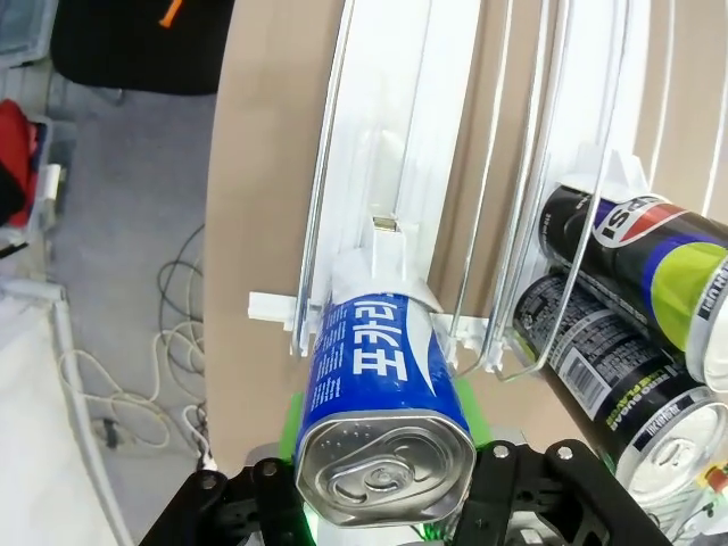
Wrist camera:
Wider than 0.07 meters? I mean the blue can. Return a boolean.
false
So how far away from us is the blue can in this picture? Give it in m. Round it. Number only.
0.11
